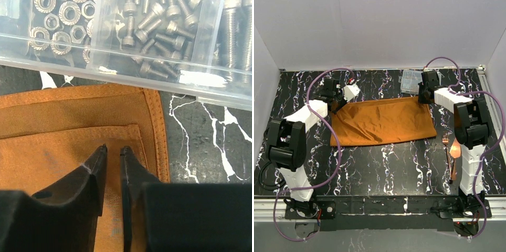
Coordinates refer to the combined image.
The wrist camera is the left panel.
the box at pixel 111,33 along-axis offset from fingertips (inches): 1.8
